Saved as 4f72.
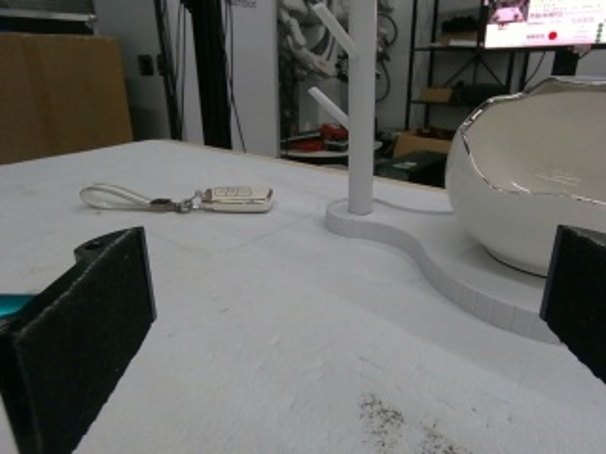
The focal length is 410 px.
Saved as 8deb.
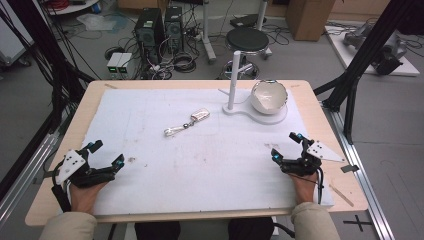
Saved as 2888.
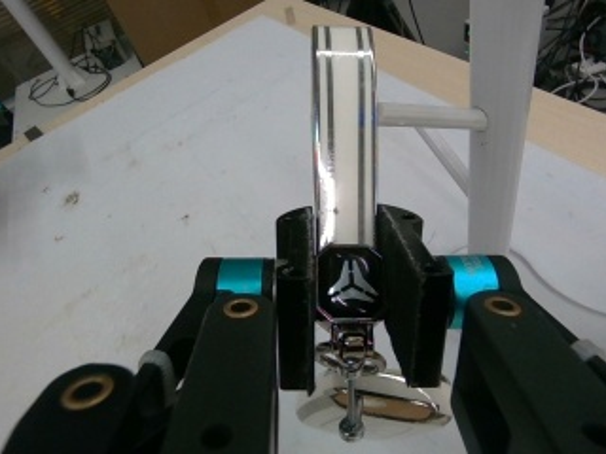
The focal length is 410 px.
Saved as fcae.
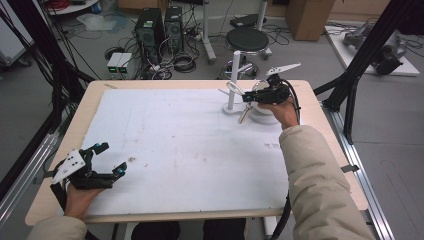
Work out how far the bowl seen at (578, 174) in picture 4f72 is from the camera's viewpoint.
roughly 253 millimeters
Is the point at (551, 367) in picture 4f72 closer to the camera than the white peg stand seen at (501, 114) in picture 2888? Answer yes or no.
no
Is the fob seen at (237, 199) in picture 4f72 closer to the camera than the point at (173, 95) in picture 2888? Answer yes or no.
yes
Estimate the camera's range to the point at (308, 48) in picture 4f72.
roughly 2739 millimeters
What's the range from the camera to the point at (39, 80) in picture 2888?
roughly 2285 millimeters
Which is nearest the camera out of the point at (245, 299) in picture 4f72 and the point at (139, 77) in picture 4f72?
the point at (245, 299) in picture 4f72
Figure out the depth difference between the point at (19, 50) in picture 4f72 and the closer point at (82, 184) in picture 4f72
roughly 1171 millimeters
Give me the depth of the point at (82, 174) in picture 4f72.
roughly 519 millimeters
